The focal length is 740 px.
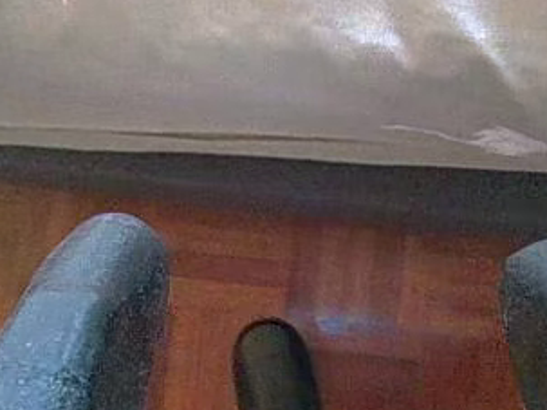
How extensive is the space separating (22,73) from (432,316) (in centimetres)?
49.0

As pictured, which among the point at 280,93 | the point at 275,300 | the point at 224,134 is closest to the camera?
the point at 280,93

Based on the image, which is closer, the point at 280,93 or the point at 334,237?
the point at 280,93

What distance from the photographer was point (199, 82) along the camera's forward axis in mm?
288

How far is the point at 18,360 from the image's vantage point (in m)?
0.065

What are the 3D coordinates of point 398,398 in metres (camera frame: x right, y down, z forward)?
(0.118, 0.183, 0.681)

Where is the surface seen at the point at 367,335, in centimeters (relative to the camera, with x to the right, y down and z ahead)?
(8.8, 12.3, 68.3)

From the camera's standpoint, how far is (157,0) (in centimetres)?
25.4

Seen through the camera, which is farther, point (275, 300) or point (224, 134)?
point (275, 300)

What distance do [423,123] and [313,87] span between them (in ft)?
0.170

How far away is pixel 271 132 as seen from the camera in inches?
12.78

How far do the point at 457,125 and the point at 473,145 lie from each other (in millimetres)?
23

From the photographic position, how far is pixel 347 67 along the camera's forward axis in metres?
0.272

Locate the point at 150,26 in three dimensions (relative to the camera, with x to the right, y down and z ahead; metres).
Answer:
(-0.044, -0.064, 0.262)

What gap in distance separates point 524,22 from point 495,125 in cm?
5.4

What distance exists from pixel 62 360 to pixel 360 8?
0.693 feet

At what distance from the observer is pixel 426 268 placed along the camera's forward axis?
684 mm

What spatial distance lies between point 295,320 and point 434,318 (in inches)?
5.18

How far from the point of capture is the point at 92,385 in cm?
6.5

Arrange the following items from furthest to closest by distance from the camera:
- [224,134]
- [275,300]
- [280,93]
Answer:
[275,300], [224,134], [280,93]

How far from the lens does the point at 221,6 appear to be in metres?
0.255

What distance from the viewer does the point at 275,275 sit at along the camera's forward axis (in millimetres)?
685
